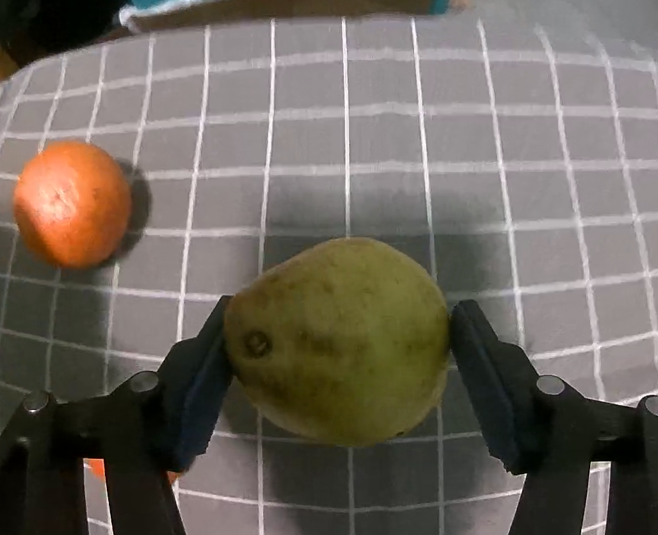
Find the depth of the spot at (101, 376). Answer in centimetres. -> 17.5 centimetres.
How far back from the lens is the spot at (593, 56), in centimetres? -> 17.3 centimetres.
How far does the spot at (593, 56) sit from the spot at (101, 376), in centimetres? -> 33.1 centimetres.
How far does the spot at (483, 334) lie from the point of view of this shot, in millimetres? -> 98 millimetres.
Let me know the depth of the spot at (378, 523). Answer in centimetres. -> 14.8 centimetres.
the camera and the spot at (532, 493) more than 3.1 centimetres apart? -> Yes.
